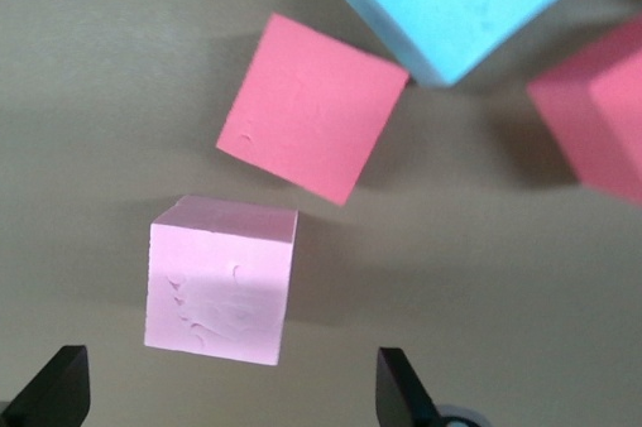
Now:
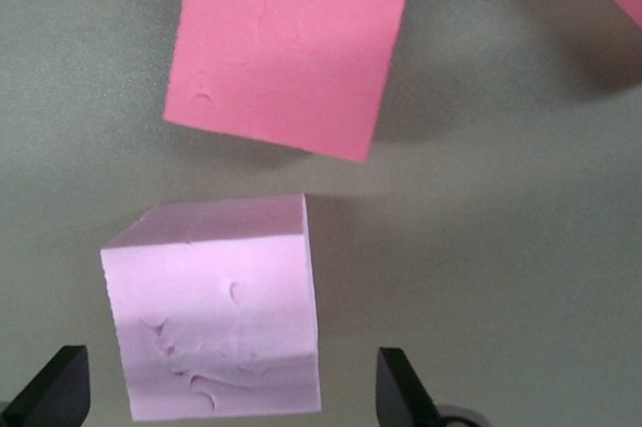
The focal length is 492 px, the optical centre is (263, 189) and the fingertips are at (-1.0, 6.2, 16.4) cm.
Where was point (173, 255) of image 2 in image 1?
[200, 238]
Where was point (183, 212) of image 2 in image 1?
[208, 206]
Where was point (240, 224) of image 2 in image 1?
[249, 226]
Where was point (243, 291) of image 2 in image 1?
[242, 272]
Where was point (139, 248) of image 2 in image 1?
[178, 227]
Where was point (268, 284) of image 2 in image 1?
[260, 272]
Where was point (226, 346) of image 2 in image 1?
[221, 307]
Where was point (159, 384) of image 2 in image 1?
[169, 324]
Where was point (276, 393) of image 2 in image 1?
[248, 346]
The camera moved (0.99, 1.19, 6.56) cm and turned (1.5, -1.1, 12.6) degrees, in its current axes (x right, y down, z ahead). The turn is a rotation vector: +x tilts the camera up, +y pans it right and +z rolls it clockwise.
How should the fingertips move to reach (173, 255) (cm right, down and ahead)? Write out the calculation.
In image 1: (200, 238)
Lens distortion: small
Corrected for the turn = (200, 238) rotated by (-1.5, 1.1, -12.6) degrees = (223, 262)
Shift in x = 223 - 173 = 50 px
Pixels from centre = 223 - 263 = -40 px
Depth = (focal length * move right - pixels from centre * move ahead) / shift = (492 * 0.99 - (-40) * 6.56) / 50 = (487.08 - (-262.4)) / 50 = 749.48 / 50 = 15.0 cm
Right of the camera = (x - centre x) * depth / focal length = (173 - 263) * 15.0 / 492 = -2.7 cm
Down from the camera = (y - centre y) * depth / focal length = (255 - 189) * 15.0 / 492 = 2.0 cm
From the fingertips = (right, down, depth) - fingertips = (-2.7, 2.0, 15.0) - (-1.0, 6.2, 16.4) = (-1.7, -4.2, -1.4) cm
Is that point where the fingertips would close? no
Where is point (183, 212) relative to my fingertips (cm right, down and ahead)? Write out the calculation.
In image 1: (208, 206)
Lens distortion: small
Corrected for the turn = (208, 206) rotated by (-1.5, 1.1, -12.6) degrees = (224, 229)
Shift in x = 224 - 183 = 41 px
Pixels from centre = 224 - 263 = -39 px
Depth = (focal length * move right - pixels from centre * move ahead) / shift = (492 * 0.99 - (-39) * 6.56) / 41 = (487.08 - (-255.84)) / 41 = 742.92 / 41 = 18.1 cm
Right of the camera = (x - centre x) * depth / focal length = (183 - 263) * 18.1 / 492 = -2.9 cm
Down from the camera = (y - centre y) * depth / focal length = (212 - 189) * 18.1 / 492 = 0.8 cm
From the fingertips = (right, down, depth) - fingertips = (-2.9, 0.8, 18.1) - (-1.0, 6.2, 16.4) = (-1.9, -5.4, 1.7) cm
Is that point where the fingertips would close? no
